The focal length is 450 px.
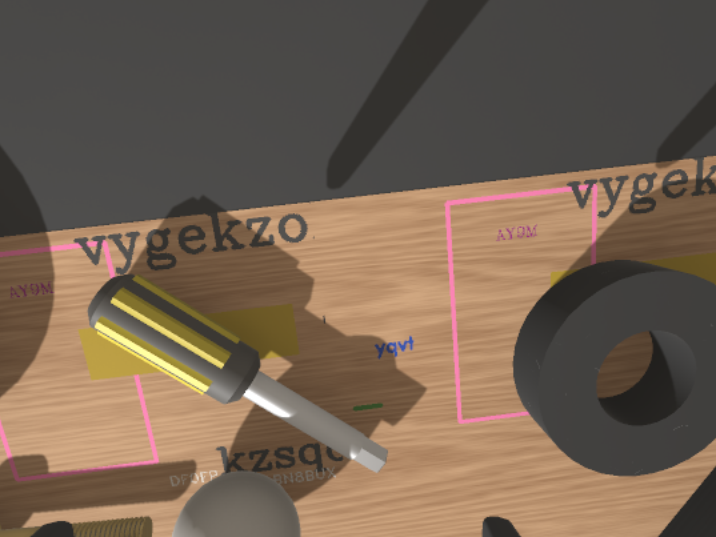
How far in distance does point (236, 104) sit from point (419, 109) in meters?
0.055

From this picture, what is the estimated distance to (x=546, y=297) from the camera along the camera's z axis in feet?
0.489

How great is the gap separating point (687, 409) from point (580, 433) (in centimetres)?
3.5

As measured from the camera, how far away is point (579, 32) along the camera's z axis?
13.6 cm

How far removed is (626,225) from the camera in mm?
149

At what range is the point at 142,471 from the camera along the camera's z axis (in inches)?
6.03

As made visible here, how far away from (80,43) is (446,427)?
0.166 m

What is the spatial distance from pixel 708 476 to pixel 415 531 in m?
0.114

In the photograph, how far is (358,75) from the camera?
0.134m

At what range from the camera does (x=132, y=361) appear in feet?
0.477

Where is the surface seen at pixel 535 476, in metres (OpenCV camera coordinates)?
(0.066, 0.078, 0.165)

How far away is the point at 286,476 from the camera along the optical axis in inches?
6.20

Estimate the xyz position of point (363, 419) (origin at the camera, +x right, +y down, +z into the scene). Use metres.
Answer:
(0.002, 0.053, 0.155)

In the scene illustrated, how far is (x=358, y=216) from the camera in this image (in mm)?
142
